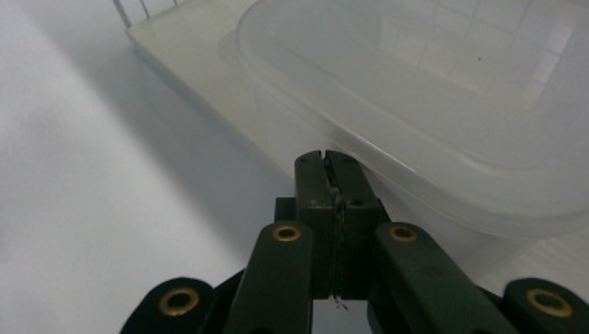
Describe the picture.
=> A closed black gripper points at a translucent plastic container with rounded corners, which sits on a pale board on a white surface.
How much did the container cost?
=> Can't tell from the photo.
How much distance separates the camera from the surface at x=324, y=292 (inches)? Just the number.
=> 3.1
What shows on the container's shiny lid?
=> The lid shows a faint reflection of a grid of pale lines.
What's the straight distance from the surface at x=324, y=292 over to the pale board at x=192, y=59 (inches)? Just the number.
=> 7.2
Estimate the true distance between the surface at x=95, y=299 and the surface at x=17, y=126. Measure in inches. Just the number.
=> 5.4
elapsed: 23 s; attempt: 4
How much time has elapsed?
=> 23 s
